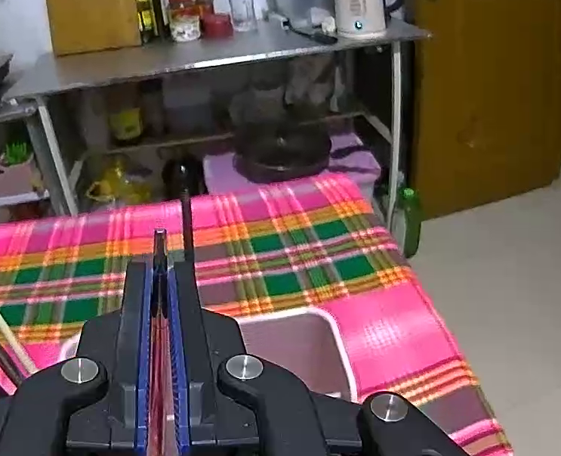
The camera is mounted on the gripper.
Compare the depth of the spot at pixel (267, 246) and the spot at pixel (501, 265); which is closer to the camera?
Answer:
spot at pixel (267, 246)
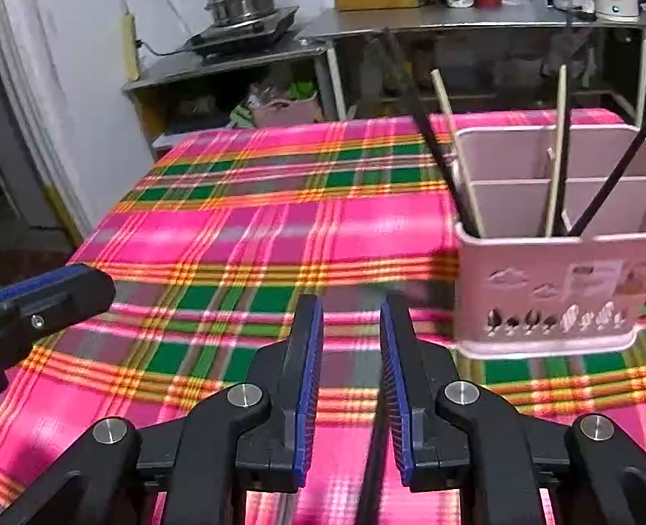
Compare the depth of the spot at pixel (534, 243) and the spot at pixel (340, 6); which is closer to the camera?
Answer:
spot at pixel (534, 243)
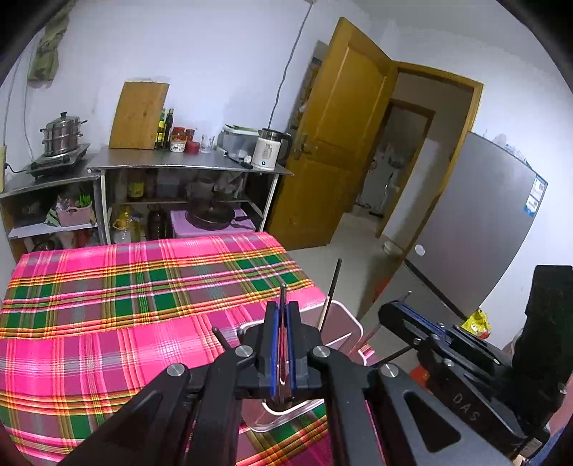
Compare the depth of the spot at pixel (256, 265) and the spot at pixel (194, 298); which is closer to the camera?
Answer:
spot at pixel (194, 298)
